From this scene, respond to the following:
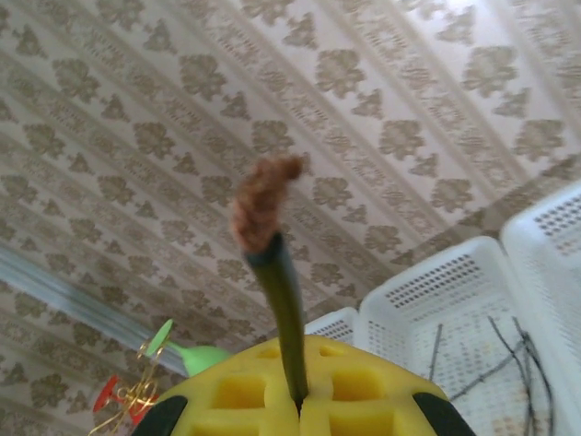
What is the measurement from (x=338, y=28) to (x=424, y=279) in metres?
0.418

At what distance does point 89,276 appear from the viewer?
0.812 m

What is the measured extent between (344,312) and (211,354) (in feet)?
0.889

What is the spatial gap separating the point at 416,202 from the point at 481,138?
137 mm

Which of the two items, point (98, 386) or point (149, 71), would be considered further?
point (98, 386)

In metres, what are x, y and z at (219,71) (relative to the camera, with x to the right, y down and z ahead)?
(-0.100, -0.206, 0.504)

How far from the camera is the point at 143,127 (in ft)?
1.876

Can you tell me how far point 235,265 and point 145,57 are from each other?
409 mm

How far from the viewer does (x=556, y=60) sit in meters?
0.445

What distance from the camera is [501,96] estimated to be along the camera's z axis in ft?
1.572

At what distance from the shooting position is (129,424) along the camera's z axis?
800 mm

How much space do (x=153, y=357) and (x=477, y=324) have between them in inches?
29.74

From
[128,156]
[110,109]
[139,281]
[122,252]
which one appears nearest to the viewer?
[110,109]

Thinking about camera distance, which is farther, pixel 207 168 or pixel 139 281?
pixel 139 281

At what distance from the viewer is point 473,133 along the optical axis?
1.689 feet

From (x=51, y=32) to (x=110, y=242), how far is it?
39.4 centimetres

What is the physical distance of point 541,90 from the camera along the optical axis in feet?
1.535

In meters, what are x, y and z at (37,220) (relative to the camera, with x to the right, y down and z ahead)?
(-0.512, 0.005, 0.724)

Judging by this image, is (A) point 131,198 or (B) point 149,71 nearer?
(B) point 149,71

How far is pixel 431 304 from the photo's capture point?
636 mm

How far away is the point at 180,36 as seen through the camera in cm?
48.1

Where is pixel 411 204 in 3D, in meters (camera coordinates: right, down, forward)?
(0.202, -0.023, 0.600)

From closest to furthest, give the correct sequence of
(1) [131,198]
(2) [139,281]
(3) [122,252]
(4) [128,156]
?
1. (4) [128,156]
2. (1) [131,198]
3. (3) [122,252]
4. (2) [139,281]
